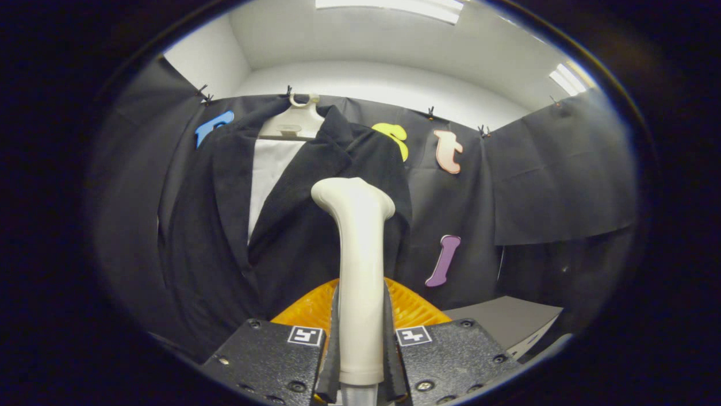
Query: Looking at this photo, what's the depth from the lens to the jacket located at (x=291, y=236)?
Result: Roughly 21.4 cm.
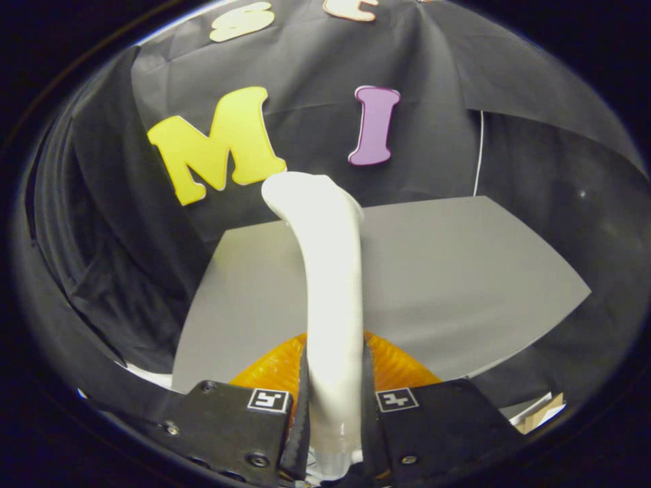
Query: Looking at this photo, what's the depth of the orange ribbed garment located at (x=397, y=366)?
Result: Roughly 9.0 cm.
